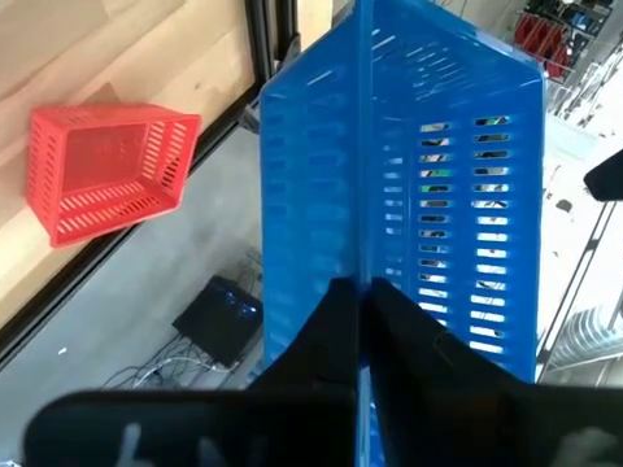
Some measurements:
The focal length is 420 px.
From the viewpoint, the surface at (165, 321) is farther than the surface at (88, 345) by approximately 54 cm.
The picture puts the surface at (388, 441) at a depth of 7 cm.
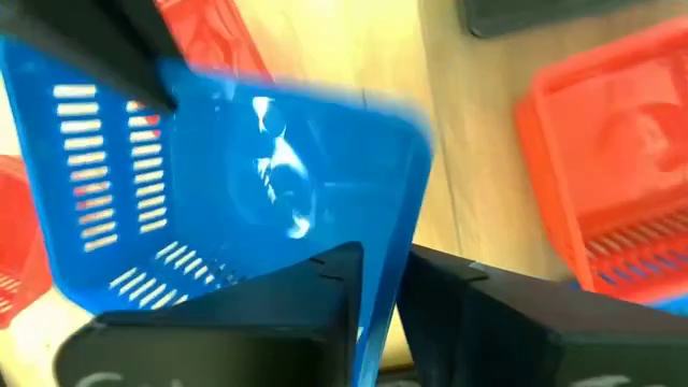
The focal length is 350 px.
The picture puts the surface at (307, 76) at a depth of 34 cm.
